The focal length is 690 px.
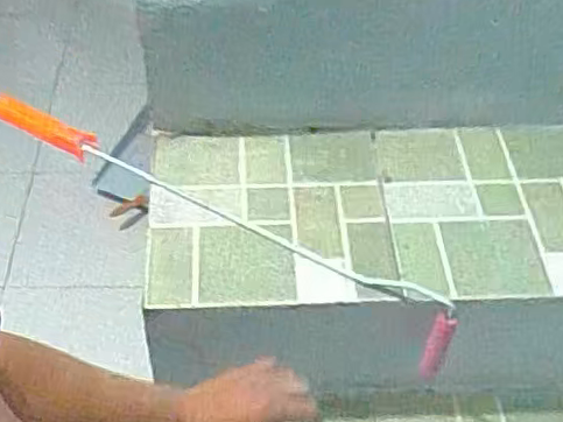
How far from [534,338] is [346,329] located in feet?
0.779

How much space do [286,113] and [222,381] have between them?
360 mm

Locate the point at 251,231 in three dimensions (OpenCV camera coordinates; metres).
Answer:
(-0.032, 0.022, 0.719)

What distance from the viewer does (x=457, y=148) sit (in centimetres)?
78.6

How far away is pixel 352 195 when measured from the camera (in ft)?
2.475

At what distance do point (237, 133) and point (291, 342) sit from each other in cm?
27.0

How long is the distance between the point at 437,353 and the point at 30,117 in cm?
52.3

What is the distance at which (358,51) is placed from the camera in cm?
76.4

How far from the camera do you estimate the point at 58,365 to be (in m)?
0.499

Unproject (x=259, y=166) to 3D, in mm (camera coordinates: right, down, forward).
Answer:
(-25, -50, 768)

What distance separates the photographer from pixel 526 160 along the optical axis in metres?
0.815

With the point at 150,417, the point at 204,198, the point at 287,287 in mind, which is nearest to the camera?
the point at 150,417

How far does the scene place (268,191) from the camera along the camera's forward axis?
0.747 meters

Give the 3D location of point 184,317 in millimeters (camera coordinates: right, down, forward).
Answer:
(-95, 105, 667)

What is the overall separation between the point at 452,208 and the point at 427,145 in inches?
3.49

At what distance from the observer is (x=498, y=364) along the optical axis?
2.650 feet

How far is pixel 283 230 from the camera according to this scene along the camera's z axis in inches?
28.42

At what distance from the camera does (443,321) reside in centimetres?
64.6

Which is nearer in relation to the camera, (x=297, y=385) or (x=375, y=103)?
(x=297, y=385)

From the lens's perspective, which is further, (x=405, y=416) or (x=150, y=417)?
(x=405, y=416)

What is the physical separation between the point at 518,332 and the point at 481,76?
0.291 meters

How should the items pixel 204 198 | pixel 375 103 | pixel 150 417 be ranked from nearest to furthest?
pixel 150 417 < pixel 204 198 < pixel 375 103

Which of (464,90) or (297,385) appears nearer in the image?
(297,385)
